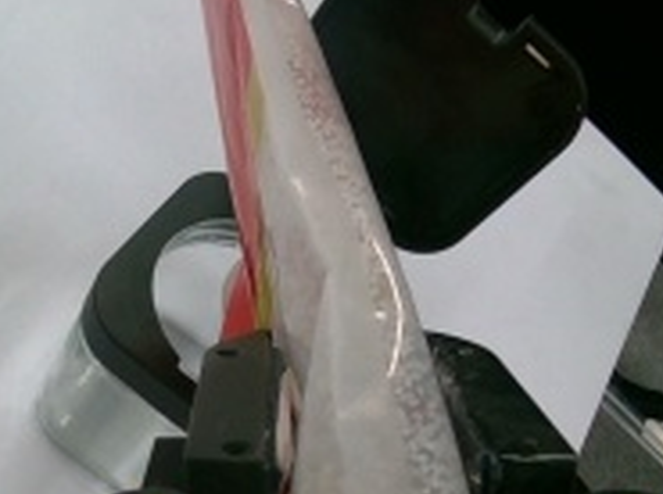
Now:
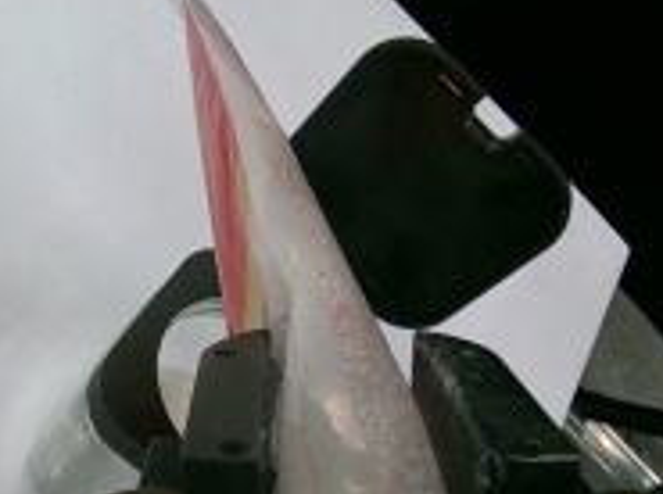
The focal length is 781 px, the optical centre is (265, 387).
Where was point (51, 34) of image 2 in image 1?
out of view
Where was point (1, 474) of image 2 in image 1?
[6, 418]
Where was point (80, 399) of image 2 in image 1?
[75, 326]
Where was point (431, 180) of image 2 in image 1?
[437, 83]
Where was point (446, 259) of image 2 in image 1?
[456, 171]
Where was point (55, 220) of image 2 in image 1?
[66, 170]
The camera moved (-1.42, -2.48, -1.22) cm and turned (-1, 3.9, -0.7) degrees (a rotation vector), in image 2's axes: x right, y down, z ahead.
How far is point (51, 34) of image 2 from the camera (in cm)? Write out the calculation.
In image 1: out of view, so can't triangulate
Depth by eye ≈ 34.1 cm
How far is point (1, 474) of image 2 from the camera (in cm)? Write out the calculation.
In image 1: (6, 418)
Lens distortion: small
With the camera's turn undone = (6, 418) rotated by (1, -3.9, 0.7) degrees = (-55, 401)
Disparity in y = 401 - 474 = -73 px
Pixels from centre = 401 - 387 = 14 px
Depth = (focal length × move down - pixels from centre × move ahead) / disparity = (781 × (-2.48) - 14 × (-1.22)) / (-73) = (-1936.88 - (-17.08)) / (-73) = -1919.8 / (-73) = 26.3 cm
